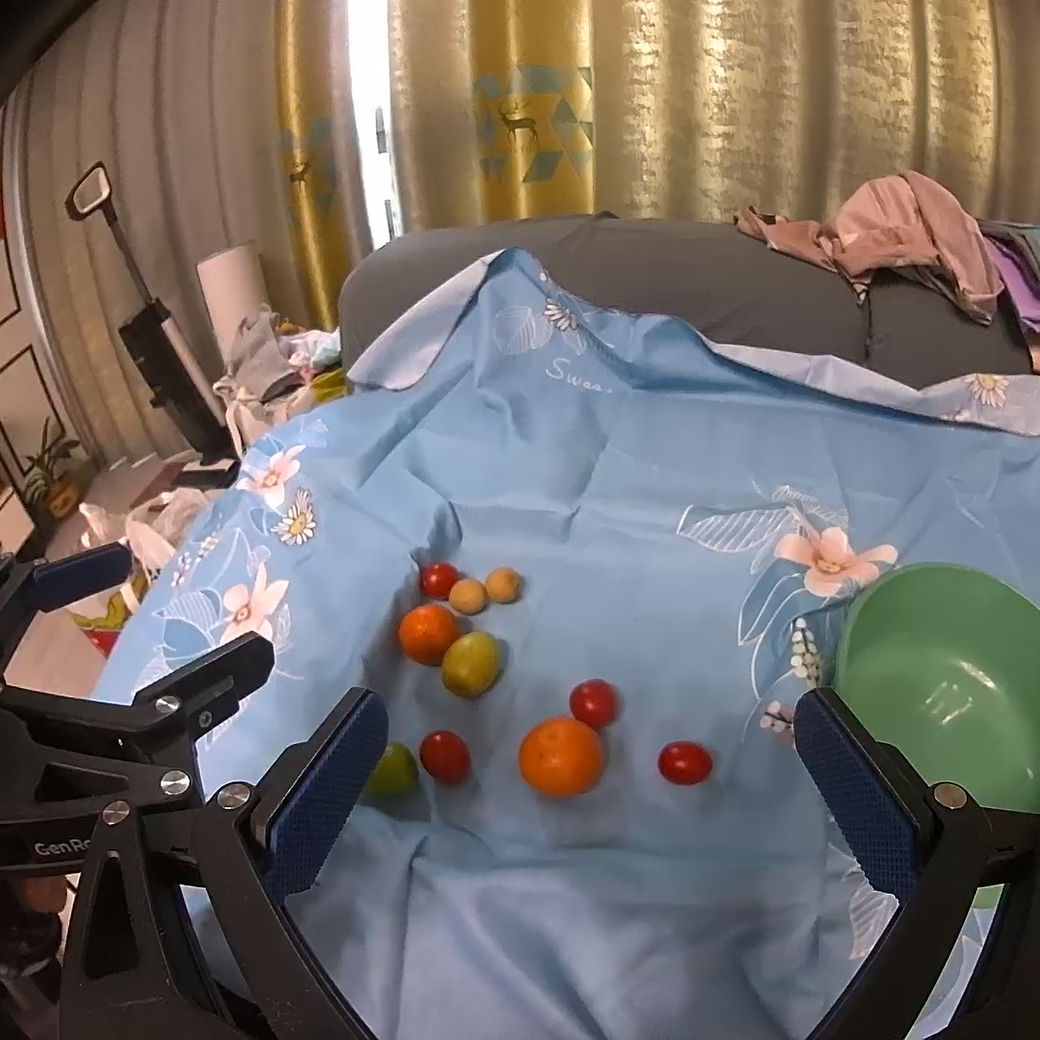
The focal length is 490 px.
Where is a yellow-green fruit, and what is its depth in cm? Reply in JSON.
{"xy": [472, 662], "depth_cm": 29.3}
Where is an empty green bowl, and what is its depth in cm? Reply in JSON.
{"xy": [968, 687], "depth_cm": 26.8}
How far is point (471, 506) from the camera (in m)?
0.400
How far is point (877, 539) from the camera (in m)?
0.384
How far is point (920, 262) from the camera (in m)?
0.443
